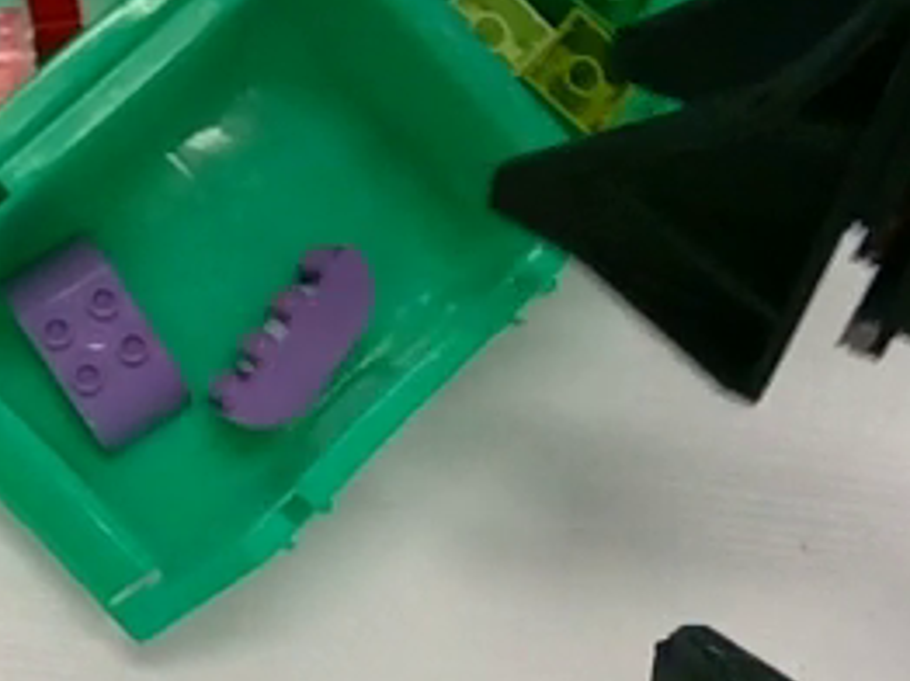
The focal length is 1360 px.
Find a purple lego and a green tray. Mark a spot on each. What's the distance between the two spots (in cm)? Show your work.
Purple lego: at (74, 307), depth: about 39.9 cm
Green tray: at (272, 92), depth: about 43.1 cm
Gap in the image plane: about 9.2 cm
Depth gap = 43.1 - 39.9 = 3.2 cm
Total distance = sqrt(gap in the image plane^2 + depth gap^2) = sqrt(9.2^2 + 3.2^2) = 9.7 cm
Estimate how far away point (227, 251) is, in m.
0.43
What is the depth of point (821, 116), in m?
0.24
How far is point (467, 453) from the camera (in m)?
0.45
